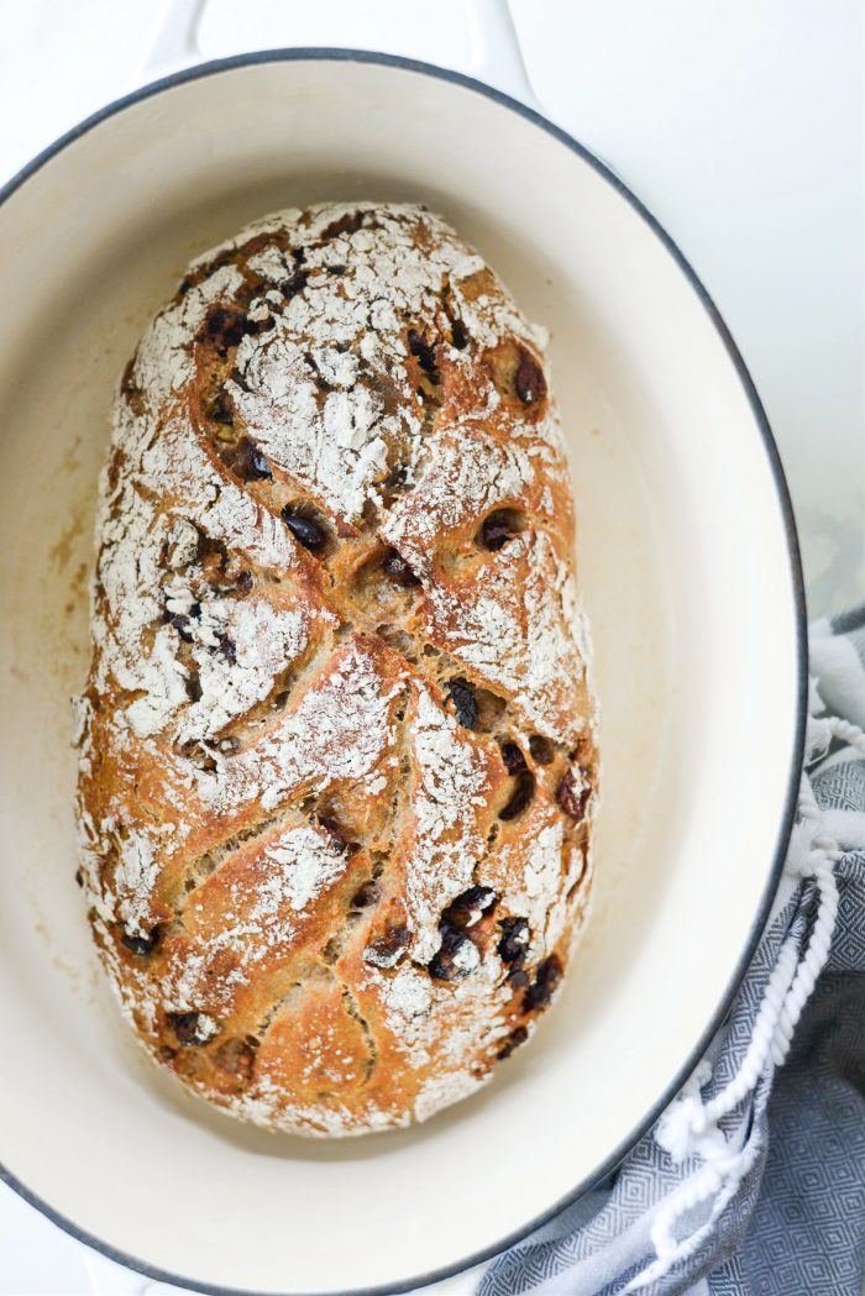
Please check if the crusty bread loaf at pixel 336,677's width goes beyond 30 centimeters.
No.
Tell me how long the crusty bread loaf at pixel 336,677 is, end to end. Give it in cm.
23.5 centimeters.
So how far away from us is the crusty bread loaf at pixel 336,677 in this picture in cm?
42.7 centimeters.
